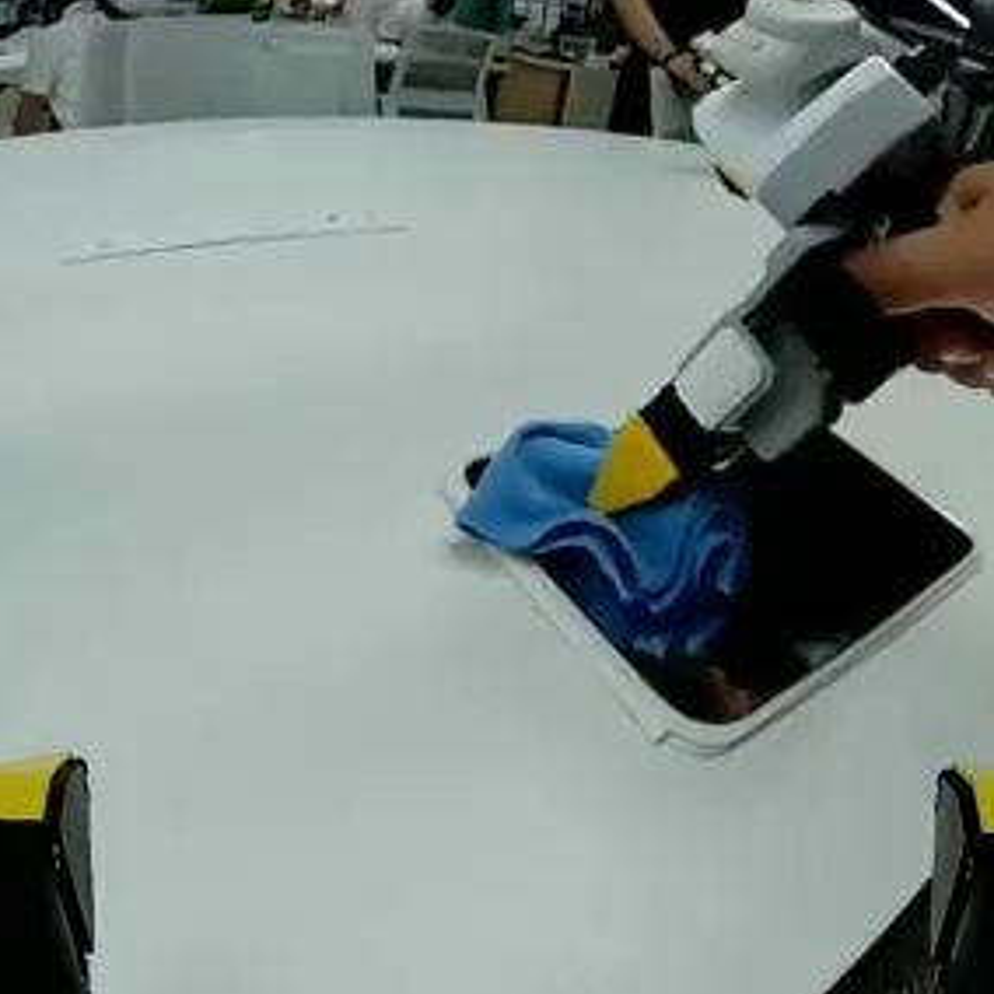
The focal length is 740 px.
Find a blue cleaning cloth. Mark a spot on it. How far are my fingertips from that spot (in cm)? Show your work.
Where the fingertips would meet: pixel (490, 774), depth ≈ 12.4 cm
Blue cleaning cloth: pixel (656, 575), depth ≈ 26.3 cm
Forward = object depth - fingertip depth = 26.3 - 12.4 = 13.9 cm
Right of the fingertips ≈ 5.7 cm
Down from the fingertips ≈ -1.9 cm
Straight-line distance = √(forward² + right² + down²) = √(13.9² + 5.7² + (-1.9)²) = 15.1 cm
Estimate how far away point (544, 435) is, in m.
0.30
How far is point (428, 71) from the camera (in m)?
2.95
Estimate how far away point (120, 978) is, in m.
0.14
